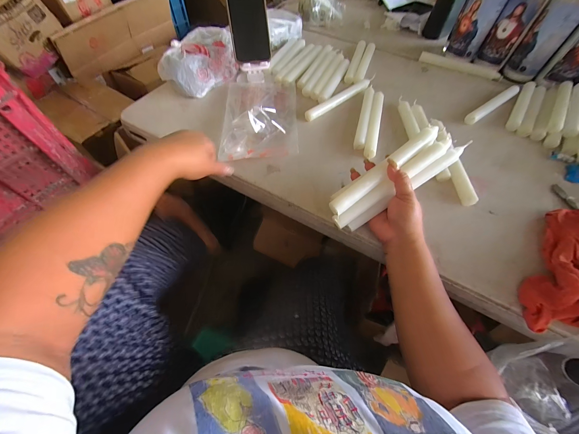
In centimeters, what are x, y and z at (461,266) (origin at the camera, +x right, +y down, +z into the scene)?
(25.4, 7.2, 35.9)

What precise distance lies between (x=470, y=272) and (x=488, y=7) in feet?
2.152

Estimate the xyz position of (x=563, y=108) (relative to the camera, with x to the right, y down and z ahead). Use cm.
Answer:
(58.5, -23.2, 51.9)

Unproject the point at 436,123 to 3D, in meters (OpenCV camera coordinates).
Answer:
(0.311, -0.197, 0.514)

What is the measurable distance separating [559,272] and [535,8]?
0.628 m

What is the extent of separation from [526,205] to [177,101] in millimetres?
744

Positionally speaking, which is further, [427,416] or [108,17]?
[108,17]

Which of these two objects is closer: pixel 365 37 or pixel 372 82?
pixel 372 82

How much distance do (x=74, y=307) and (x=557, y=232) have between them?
605 millimetres

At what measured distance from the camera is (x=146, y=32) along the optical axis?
59.79 inches

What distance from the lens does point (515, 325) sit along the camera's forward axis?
1.113ft

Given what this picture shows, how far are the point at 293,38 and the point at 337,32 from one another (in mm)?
154

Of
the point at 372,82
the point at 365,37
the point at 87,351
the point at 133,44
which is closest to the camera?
the point at 87,351

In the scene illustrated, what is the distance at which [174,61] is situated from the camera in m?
0.531

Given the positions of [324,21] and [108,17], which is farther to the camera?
[108,17]

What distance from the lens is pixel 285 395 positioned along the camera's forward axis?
0.196 meters

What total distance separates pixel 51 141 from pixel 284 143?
449 mm

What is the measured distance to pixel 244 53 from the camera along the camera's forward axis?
21.16 inches

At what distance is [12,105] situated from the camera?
1.303ft

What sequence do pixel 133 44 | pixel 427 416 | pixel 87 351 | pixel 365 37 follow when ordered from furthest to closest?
pixel 133 44 → pixel 365 37 → pixel 87 351 → pixel 427 416

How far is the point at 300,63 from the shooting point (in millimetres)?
644

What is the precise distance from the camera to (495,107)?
54.2 cm

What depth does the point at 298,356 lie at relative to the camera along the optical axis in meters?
0.351
